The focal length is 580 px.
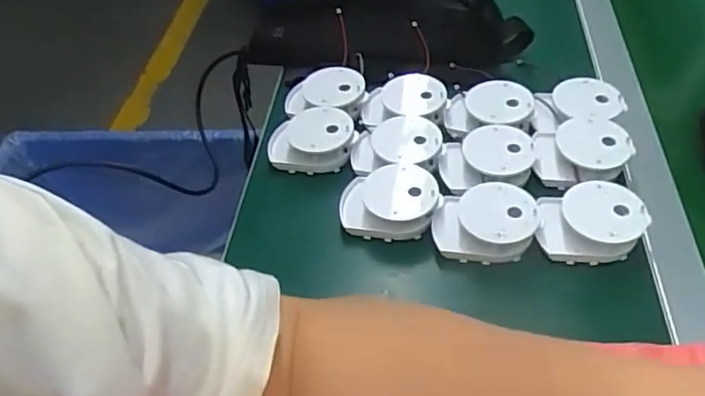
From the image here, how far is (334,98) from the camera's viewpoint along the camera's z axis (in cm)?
58.6

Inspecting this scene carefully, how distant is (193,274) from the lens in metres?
0.297

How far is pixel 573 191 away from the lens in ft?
1.595

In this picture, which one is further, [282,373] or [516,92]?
[516,92]

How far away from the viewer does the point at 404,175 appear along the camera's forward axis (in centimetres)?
50.6

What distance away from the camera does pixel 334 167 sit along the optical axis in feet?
1.816

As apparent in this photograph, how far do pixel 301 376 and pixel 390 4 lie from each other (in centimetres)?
45.3

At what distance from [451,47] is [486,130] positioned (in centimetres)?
15.4

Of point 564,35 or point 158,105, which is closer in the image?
point 564,35

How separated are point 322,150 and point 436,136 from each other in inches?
4.14

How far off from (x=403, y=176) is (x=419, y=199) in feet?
0.106

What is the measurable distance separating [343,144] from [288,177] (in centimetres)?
6.7

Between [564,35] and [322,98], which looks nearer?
[322,98]

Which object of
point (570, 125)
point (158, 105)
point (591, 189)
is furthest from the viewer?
point (158, 105)

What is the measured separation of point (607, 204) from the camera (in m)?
0.470

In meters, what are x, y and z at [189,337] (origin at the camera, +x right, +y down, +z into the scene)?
(-0.074, 0.063, 0.265)

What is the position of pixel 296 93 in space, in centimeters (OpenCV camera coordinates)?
(-6.0, -11.1, 62.4)

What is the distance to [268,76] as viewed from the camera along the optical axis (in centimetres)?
70.3

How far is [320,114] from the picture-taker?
57.6 cm

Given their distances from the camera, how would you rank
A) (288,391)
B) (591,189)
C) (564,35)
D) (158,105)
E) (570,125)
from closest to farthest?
(288,391) < (591,189) < (570,125) < (564,35) < (158,105)

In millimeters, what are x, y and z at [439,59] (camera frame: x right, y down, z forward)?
(98, -155, 657)

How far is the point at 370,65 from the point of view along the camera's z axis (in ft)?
2.191

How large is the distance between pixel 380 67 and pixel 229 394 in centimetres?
46.7
